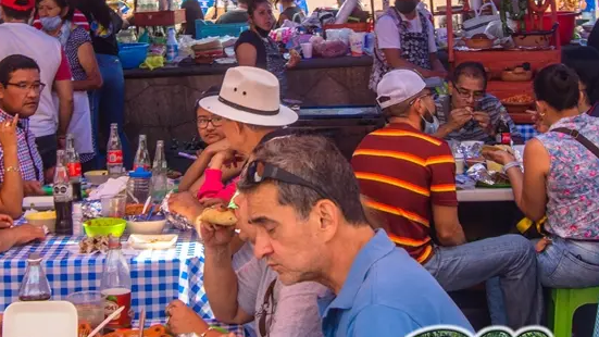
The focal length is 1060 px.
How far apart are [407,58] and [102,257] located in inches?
221

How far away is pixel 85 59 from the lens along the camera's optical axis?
26.5 feet

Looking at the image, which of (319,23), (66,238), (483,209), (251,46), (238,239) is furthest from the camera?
(319,23)

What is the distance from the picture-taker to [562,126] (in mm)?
5517

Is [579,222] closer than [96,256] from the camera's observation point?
No

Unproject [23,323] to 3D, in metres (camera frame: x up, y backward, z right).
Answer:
(-0.42, -2.88, -0.75)

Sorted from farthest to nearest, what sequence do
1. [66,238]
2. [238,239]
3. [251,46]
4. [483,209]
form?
[251,46] → [483,209] → [66,238] → [238,239]

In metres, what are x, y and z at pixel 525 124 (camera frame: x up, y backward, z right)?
(0.34, -8.28, 1.75)

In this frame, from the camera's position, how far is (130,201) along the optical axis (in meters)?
5.52

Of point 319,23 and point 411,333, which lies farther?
point 319,23

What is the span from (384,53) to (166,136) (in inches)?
87.3

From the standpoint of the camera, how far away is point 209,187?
5.12 m

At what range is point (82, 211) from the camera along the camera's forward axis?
5.13 m

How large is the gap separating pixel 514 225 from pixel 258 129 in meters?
2.46

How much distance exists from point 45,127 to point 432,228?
283 centimetres

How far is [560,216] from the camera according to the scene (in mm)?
5509

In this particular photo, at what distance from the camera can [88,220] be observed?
4942 millimetres

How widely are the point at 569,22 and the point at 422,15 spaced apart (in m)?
2.35

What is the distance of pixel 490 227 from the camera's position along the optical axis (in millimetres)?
6659

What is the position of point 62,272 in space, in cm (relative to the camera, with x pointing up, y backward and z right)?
(-42, -431, -97)

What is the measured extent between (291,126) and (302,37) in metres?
3.89

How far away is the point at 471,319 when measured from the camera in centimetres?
588
